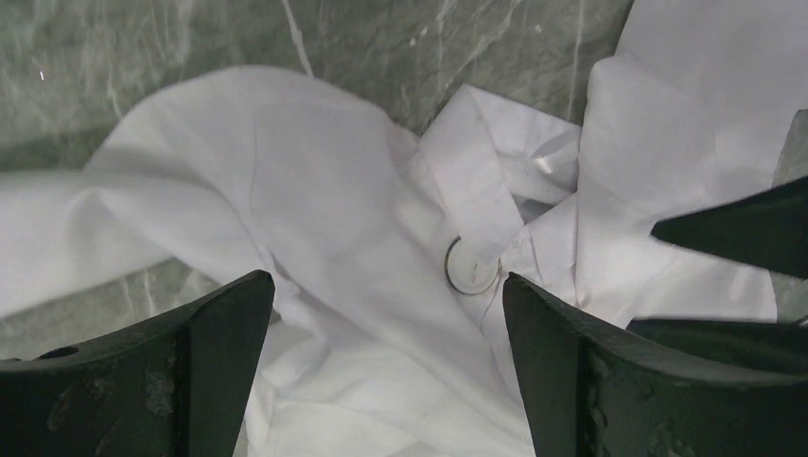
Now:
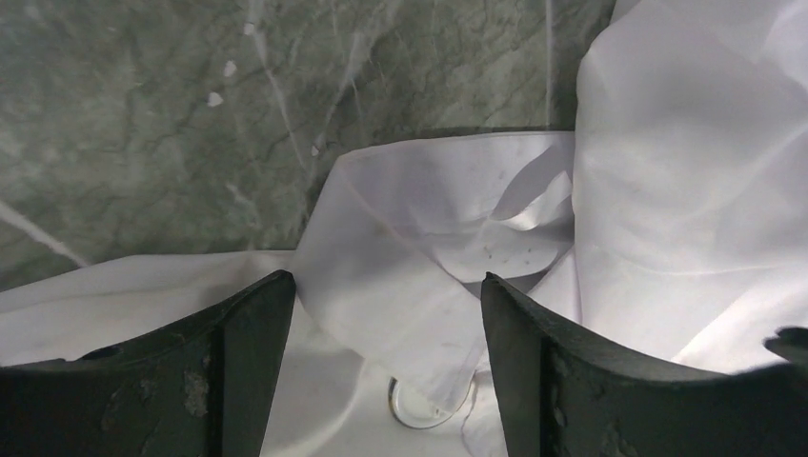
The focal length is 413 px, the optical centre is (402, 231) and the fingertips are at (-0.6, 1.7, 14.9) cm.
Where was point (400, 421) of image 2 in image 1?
[452, 284]
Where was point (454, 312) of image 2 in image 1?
[501, 204]
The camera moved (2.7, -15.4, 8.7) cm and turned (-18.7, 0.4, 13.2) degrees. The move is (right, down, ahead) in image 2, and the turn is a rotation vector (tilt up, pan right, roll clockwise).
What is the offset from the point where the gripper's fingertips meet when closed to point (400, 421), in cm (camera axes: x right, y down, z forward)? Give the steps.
In image 1: (452, 284)
Lens distortion: small
With the camera's turn undone = (452, 284) rotated by (18.7, -0.4, -13.2) degrees = (445, 136)
Disparity in y = 136 - 421 = -285 px
Pixels from centre = 136 - 231 = -95 px
Depth = (focal length × move down - pixels from centre × move ahead) / disparity = (413 × (-15.4) - (-95) × 8.7) / (-285) = (-6360.2 - (-826.5)) / (-285) = -5533.7 / (-285) = 19.4 cm
Right of the camera = (x - centre x) × depth / focal length = (400 - 402) × 19.4 / 413 = -0.1 cm
Down from the camera = (y - centre y) × depth / focal length = (421 - 231) × 19.4 / 413 = 8.9 cm
From the fingertips = (right, down, depth) - fingertips = (-0.1, 8.9, 19.4) - (-0.6, 1.7, 14.9) = (0.5, 7.2, 4.5) cm
If I closed now, would that point be between the fingertips? no
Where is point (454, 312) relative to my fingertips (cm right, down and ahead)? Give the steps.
In image 1: (501, 204)
Lens distortion: small
With the camera's turn undone = (501, 204) rotated by (18.7, -0.4, -13.2) degrees = (481, 37)
Disparity in y = 37 - 312 = -275 px
Pixels from centre = 37 - 231 = -194 px
Depth = (focal length × move down - pixels from centre × move ahead) / disparity = (413 × (-15.4) - (-194) × 8.7) / (-275) = (-6360.2 - (-1687.8)) / (-275) = -4672.4 / (-275) = 17.0 cm
Right of the camera = (x - centre x) × depth / focal length = (454 - 402) × 17.0 / 413 = 2.1 cm
Down from the camera = (y - centre y) × depth / focal length = (312 - 231) × 17.0 / 413 = 3.3 cm
From the fingertips = (right, down, depth) - fingertips = (2.1, 3.3, 17.0) - (-0.6, 1.7, 14.9) = (2.7, 1.6, 2.1) cm
If I closed now, would that point be between the fingertips? no
